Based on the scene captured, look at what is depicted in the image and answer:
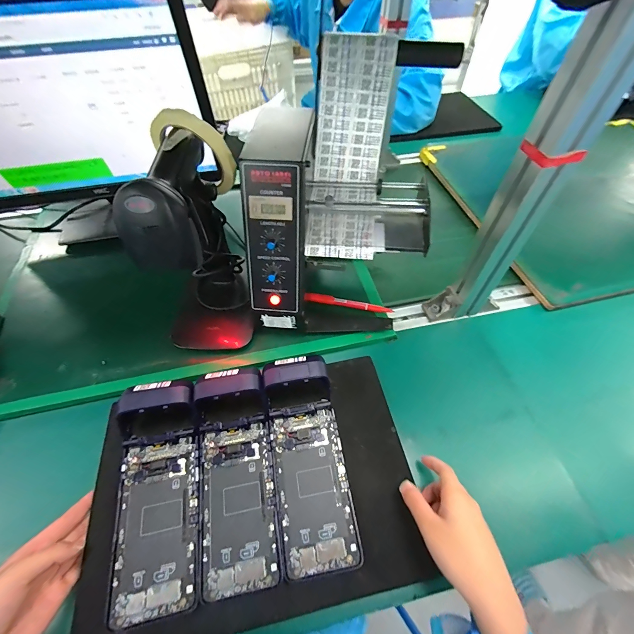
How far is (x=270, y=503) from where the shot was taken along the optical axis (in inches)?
13.35

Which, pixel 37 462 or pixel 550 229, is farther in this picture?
pixel 550 229

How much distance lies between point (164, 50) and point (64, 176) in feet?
0.85

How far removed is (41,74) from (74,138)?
85mm

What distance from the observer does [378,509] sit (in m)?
0.35

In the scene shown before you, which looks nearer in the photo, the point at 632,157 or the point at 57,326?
the point at 57,326

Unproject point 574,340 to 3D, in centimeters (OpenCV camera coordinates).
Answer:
(39.6, 3.7, 48.6)

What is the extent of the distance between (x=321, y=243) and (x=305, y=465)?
0.852 feet

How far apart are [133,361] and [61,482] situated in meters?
0.17

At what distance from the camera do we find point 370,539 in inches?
13.16

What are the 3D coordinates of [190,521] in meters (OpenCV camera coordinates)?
(-0.131, 0.212, 0.329)

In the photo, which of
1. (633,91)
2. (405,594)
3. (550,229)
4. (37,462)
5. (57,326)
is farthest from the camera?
(633,91)

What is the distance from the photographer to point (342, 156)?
0.41 meters

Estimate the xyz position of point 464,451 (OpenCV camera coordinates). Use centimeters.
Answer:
(18.3, 16.6, 39.1)

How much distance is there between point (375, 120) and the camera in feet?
1.27

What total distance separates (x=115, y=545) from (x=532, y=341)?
1.899 ft

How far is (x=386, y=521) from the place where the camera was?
0.34 metres

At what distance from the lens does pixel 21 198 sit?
511mm

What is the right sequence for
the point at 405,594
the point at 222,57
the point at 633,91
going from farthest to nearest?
the point at 222,57 > the point at 633,91 > the point at 405,594

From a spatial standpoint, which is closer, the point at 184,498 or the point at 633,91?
the point at 184,498

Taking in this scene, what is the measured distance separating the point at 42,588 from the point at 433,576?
1.189 feet

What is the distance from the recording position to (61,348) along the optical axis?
0.46 m

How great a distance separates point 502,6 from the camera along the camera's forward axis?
1697mm
